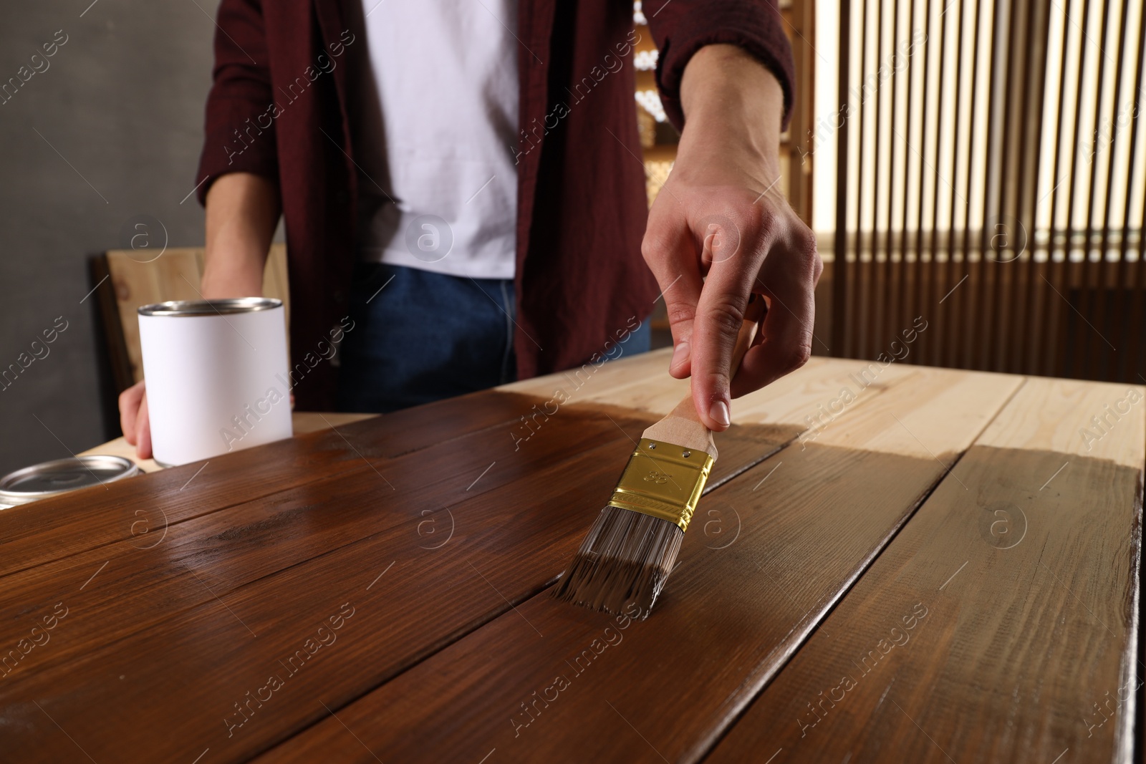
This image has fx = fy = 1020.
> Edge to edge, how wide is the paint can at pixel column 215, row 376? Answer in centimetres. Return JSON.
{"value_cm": 10.5}
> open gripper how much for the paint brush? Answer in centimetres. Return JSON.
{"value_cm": 4.3}
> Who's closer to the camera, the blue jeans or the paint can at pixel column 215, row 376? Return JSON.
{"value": "paint can"}
